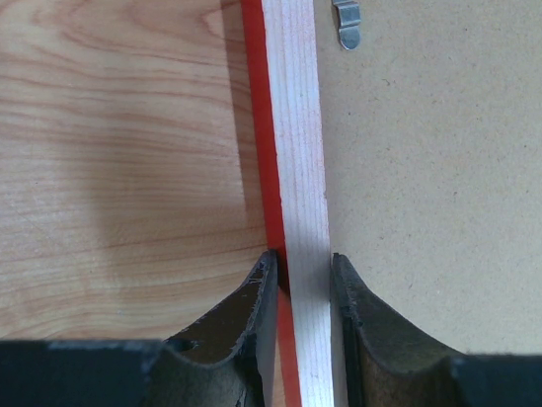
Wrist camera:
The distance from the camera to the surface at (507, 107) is 17 centimetres.
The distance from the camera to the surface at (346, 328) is 9 centimetres.
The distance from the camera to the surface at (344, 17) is 14 centimetres.
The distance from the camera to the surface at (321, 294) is 14 centimetres.
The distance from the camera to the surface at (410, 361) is 6 centimetres.
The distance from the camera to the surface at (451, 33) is 15 centimetres.
